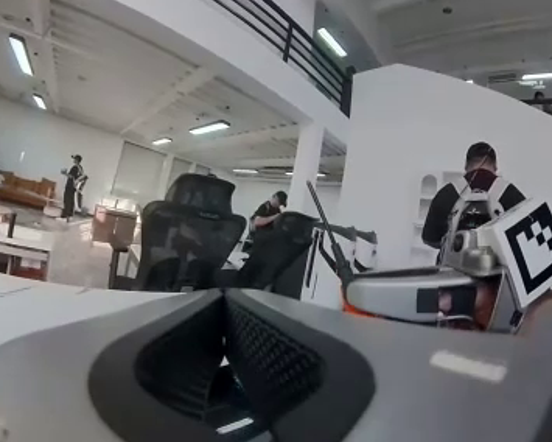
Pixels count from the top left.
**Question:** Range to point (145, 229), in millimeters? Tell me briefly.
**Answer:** The estimated depth of point (145, 229) from the camera is 867 millimeters.

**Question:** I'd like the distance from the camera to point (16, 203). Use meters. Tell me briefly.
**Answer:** Point (16, 203) is at a depth of 3.675 meters.

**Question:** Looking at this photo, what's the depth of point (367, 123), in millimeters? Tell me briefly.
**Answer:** The z-distance from the camera to point (367, 123) is 3633 millimeters.

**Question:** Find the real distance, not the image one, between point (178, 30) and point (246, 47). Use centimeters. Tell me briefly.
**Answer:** Between point (178, 30) and point (246, 47), the distance is 77.6 centimeters.

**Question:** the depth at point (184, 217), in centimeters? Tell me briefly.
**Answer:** The distance between the lens and point (184, 217) is 96.0 centimeters.

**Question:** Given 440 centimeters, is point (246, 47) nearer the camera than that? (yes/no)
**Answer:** yes

